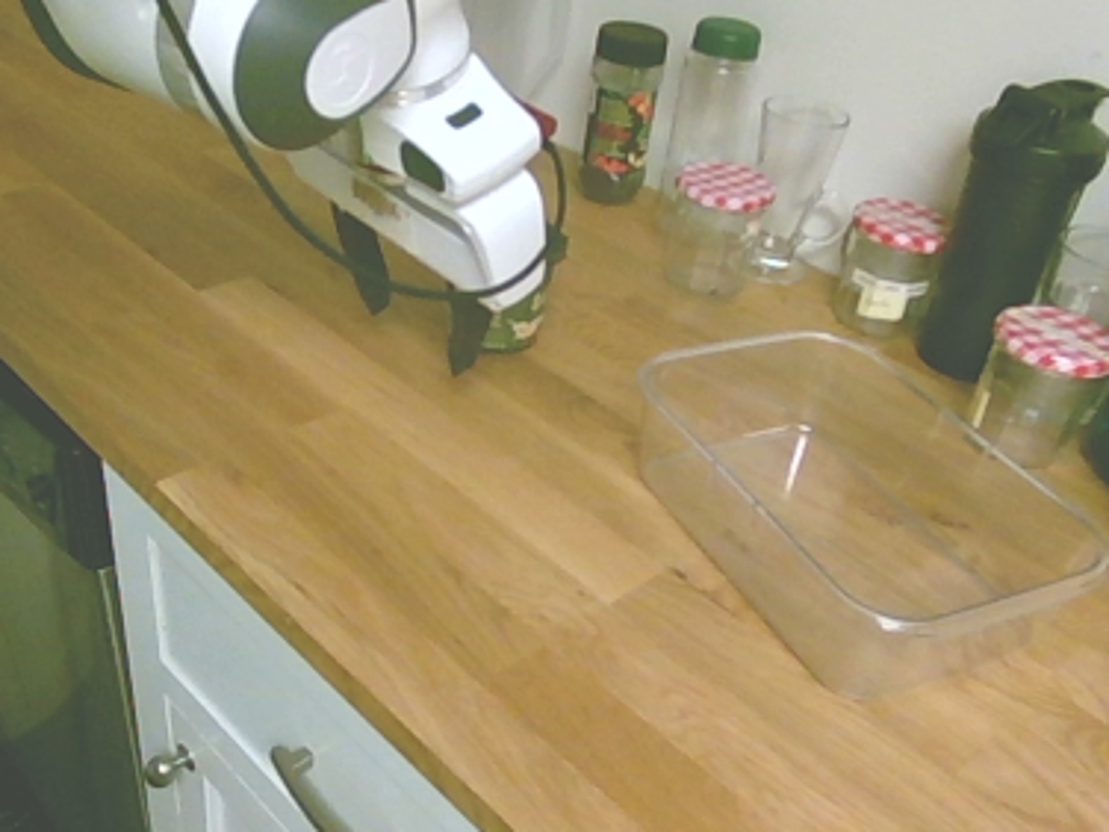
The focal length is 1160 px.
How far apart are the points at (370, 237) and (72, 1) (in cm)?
26.1
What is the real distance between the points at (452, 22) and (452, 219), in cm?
10.4
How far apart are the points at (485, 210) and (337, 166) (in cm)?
13.4
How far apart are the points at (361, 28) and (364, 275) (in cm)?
27.4
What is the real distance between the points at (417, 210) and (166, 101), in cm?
16.4
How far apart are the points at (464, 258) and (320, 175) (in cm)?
13.1
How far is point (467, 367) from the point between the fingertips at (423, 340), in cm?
5.0
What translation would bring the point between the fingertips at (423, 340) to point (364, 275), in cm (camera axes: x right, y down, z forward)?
-3.8, -4.1, -1.6
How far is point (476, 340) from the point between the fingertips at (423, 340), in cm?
6.3
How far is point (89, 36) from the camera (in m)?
0.53
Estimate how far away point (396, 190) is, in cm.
66.7
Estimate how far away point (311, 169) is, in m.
0.72
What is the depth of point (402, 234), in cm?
68.6
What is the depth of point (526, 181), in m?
0.62
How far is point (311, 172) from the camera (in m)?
0.72
